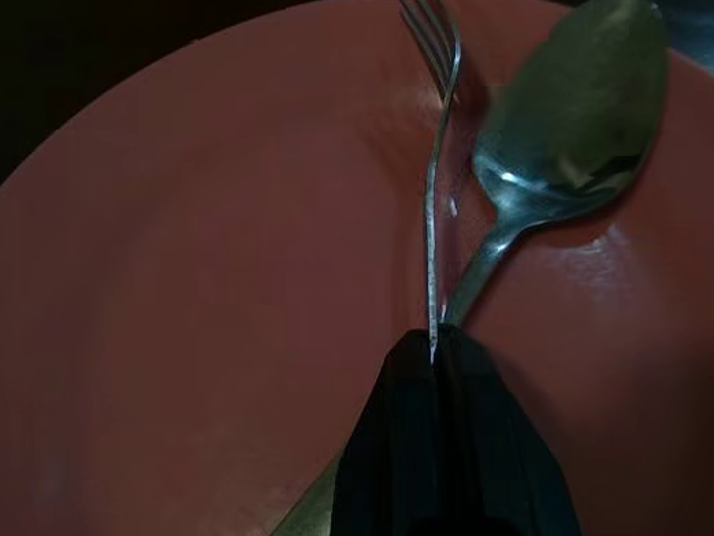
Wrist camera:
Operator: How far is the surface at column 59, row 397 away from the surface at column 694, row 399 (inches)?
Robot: 4.9 inches.
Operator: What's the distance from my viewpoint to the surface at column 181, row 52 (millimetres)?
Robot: 143 millimetres.
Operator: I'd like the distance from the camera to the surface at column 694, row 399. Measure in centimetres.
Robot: 9.7 centimetres.
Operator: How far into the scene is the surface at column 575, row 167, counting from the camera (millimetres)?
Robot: 126 millimetres.
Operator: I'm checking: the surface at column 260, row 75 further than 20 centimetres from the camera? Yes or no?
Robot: No.
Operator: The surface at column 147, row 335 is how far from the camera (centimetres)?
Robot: 12.6 centimetres.
